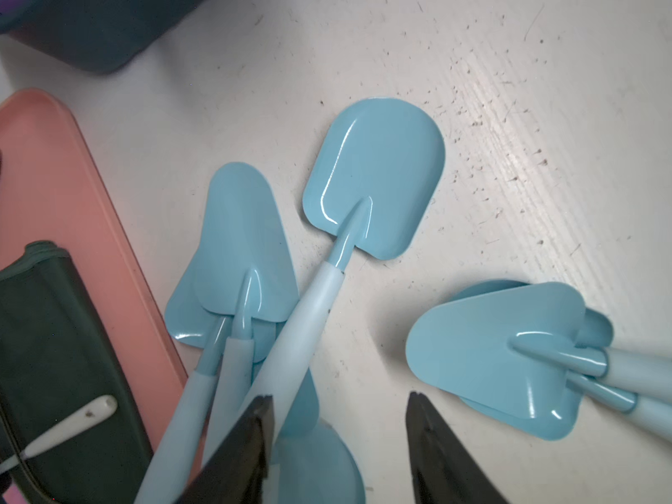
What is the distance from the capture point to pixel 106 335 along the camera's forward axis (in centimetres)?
21.4

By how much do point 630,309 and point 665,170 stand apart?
2.84 inches

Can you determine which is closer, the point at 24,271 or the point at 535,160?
the point at 535,160

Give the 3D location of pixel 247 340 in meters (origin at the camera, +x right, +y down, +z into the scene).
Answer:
(-0.054, 0.051, 0.176)

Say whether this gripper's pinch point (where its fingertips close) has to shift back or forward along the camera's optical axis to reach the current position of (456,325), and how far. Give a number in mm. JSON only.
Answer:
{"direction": "forward", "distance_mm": 50}

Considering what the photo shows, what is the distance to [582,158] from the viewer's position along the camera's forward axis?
6.10 inches

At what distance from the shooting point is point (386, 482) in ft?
0.598

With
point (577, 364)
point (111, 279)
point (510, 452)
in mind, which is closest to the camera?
point (577, 364)

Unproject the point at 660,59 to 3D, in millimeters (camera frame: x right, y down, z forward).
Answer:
(173, -96, 146)

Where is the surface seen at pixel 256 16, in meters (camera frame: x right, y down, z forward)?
(-0.053, -0.149, 0.189)

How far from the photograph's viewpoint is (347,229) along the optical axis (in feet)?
0.564

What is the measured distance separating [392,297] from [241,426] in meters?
0.118

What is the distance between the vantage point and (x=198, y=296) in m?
0.188

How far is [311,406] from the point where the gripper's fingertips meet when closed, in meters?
0.082

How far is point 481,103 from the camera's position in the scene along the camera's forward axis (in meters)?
0.164

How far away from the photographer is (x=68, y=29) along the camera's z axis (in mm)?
163

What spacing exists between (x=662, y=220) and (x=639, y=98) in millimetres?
63

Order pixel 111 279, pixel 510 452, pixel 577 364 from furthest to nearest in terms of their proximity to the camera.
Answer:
pixel 111 279
pixel 510 452
pixel 577 364

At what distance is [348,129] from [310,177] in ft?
0.118

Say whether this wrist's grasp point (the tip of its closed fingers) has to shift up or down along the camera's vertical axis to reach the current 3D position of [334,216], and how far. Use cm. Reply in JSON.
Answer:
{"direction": "up", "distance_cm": 6.9}

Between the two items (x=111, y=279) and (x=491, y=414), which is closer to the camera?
(x=491, y=414)

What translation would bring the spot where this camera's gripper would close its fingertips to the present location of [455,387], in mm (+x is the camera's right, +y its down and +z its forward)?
(63, 20, 58)

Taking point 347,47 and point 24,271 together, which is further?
point 24,271

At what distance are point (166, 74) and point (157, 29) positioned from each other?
0.083 ft

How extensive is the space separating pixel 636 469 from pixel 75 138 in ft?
1.353

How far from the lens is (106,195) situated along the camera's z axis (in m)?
0.213

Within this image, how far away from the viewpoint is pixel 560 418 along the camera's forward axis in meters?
0.155
